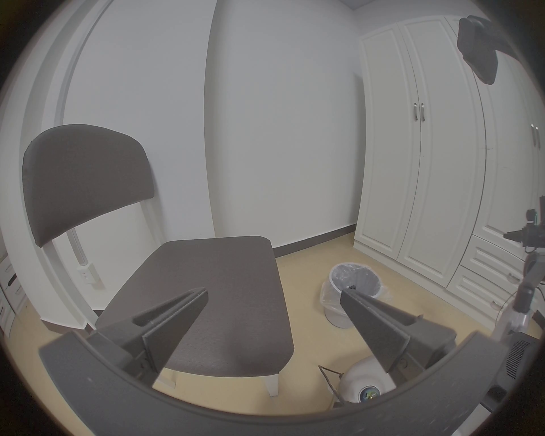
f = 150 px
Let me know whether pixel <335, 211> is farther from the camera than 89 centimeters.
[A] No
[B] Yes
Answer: B
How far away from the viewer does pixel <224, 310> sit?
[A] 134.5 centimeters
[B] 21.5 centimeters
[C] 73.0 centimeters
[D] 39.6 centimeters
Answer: B
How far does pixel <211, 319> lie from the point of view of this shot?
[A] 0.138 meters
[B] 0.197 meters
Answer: B
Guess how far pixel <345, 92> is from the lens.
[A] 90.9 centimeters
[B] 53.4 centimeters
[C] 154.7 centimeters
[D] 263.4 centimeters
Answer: A
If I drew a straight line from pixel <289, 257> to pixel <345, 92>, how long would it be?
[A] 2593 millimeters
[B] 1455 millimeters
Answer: B
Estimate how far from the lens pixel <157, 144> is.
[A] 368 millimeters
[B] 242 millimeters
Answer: A
